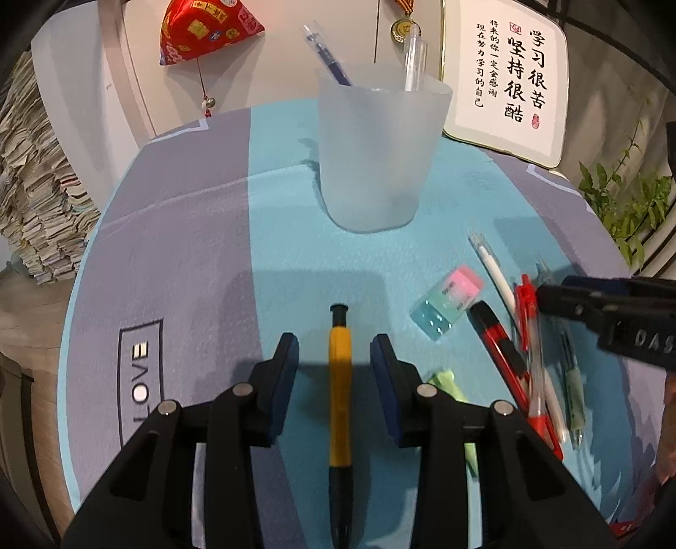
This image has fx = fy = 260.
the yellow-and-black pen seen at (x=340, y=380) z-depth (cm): 11.3
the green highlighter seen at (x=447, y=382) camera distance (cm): 10.8
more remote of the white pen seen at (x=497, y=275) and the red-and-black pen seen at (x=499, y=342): white pen
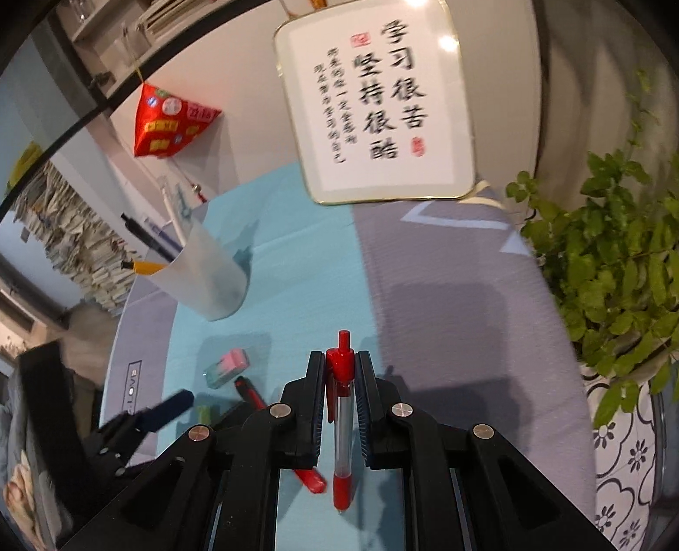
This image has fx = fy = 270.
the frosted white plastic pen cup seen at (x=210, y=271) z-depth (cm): 23.3
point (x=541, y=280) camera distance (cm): 17.8
